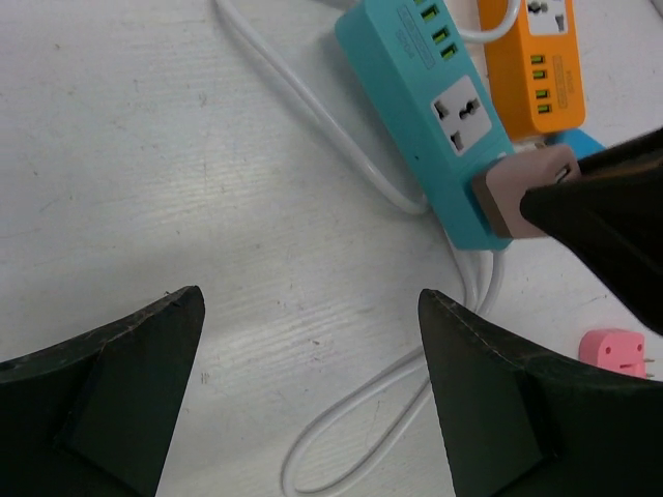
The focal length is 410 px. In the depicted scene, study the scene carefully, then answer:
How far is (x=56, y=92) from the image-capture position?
0.641ft

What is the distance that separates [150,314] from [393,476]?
0.731 feet

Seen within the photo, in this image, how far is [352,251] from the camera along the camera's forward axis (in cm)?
25.1

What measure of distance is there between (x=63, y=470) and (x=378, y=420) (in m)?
0.216

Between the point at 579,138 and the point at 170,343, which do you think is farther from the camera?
the point at 579,138

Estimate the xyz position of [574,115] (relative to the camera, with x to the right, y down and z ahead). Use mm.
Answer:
(167, -92, 269)

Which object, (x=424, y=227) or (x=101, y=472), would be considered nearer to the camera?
(x=101, y=472)

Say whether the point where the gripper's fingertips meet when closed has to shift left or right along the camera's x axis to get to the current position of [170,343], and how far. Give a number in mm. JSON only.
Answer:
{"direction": "left", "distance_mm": 40}

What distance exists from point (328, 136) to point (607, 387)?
210 mm

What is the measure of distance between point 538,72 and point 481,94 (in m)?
0.070

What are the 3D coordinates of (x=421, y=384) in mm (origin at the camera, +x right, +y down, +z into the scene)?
(65, 88, 271)

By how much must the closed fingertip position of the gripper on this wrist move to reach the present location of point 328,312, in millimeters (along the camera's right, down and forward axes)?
(8, 19, 98)

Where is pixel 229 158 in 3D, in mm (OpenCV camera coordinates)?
(-52, -52, 224)

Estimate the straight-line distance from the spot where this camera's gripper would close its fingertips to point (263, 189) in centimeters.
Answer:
10.1

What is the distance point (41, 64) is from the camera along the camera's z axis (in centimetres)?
19.3

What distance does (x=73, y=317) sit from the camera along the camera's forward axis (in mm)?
201

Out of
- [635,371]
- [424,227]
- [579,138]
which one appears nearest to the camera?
[424,227]

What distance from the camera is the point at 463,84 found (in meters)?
0.218

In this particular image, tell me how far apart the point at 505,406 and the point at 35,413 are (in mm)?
83

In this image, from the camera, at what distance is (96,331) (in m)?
0.099

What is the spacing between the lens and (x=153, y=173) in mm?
211

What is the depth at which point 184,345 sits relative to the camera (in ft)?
0.435

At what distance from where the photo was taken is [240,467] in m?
0.232

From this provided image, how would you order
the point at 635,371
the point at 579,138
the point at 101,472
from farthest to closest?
the point at 635,371, the point at 579,138, the point at 101,472

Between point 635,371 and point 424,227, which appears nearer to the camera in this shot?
point 424,227

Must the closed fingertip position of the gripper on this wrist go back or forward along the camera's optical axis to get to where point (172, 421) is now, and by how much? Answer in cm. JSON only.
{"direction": "back", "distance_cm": 2.7}

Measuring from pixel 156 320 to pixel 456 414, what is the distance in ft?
0.279
